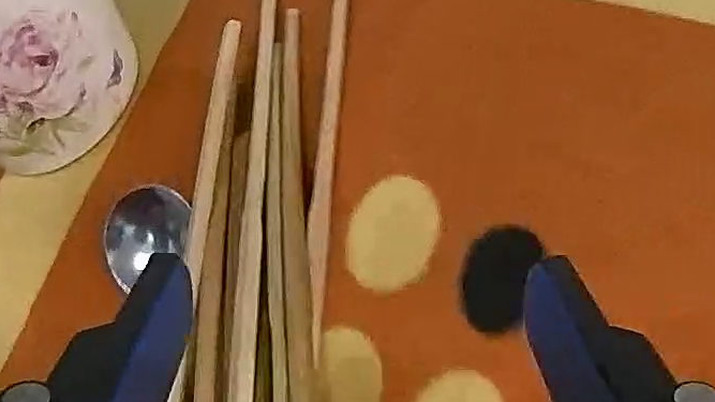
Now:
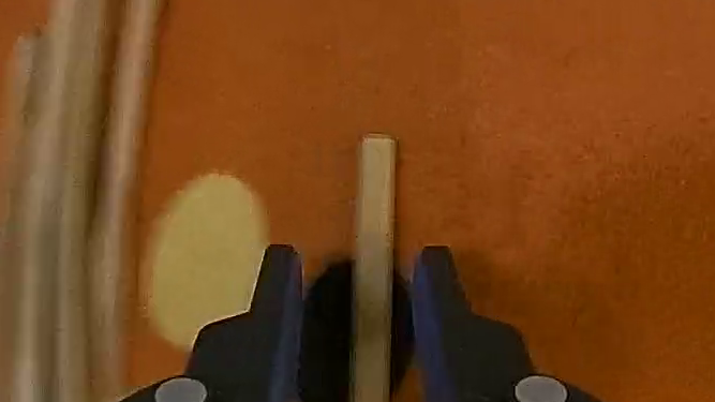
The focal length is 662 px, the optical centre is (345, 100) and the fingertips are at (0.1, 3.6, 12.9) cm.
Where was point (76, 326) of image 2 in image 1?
[298, 272]
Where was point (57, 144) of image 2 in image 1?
[271, 147]
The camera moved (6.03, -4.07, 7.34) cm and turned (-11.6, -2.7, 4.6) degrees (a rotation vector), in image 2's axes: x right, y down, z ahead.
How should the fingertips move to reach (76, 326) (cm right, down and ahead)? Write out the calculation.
Match in image 1: (298, 272)
Lens distortion: too large to triangulate
Depth by eye ≈ 14.5 cm
Right of the camera ≈ -6.6 cm
Down from the camera ≈ 5.5 cm
From the fingertips = (right, down, depth) − fingertips = (-6.6, 5.5, 14.5) − (0.1, 3.6, 12.9) = (-6.7, 1.9, 1.6) cm
Between the fingers? no
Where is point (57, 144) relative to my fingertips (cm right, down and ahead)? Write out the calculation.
Match in image 1: (271, 147)
Lens distortion: too large to triangulate
Depth by eye ≈ 16.5 cm
Right of the camera ≈ -7.7 cm
Down from the camera ≈ 1.2 cm
From the fingertips = (right, down, depth) − fingertips = (-7.7, 1.2, 16.5) − (0.1, 3.6, 12.9) = (-7.8, -2.4, 3.6) cm
Between the fingers? no
